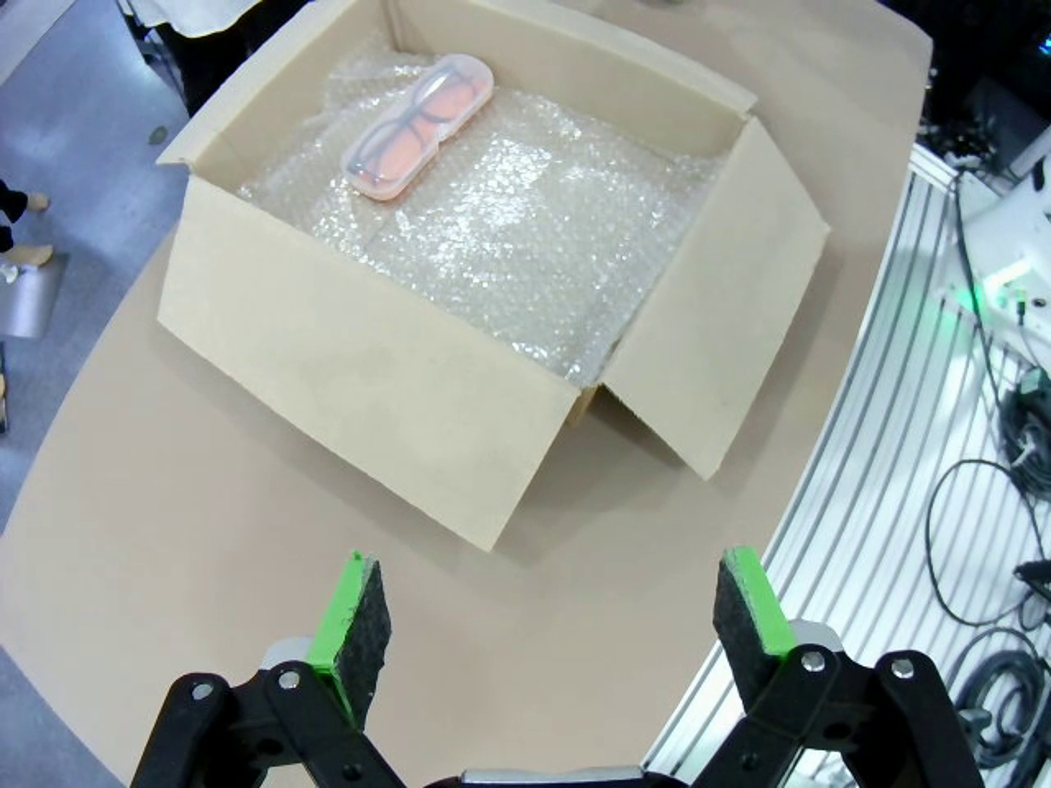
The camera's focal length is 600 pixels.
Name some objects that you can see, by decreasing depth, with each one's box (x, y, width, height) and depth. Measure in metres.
1. bubble wrap: [240, 38, 483, 349], 0.466 m
2. cardboard box: [159, 0, 669, 550], 0.368 m

